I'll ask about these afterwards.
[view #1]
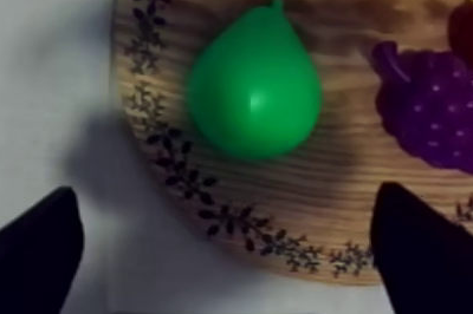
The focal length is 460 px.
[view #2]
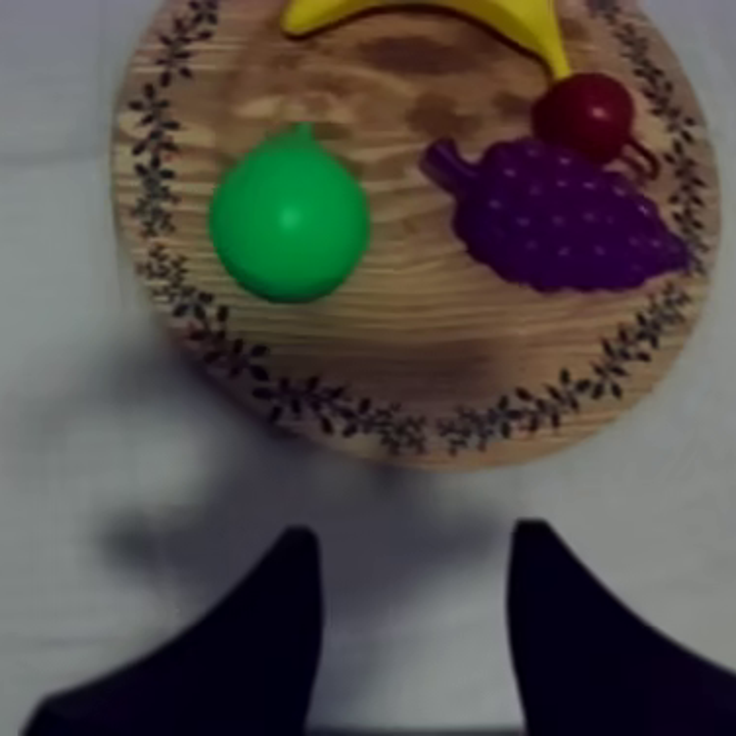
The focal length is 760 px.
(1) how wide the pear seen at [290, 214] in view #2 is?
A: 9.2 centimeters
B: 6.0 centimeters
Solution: B: 6.0 centimeters
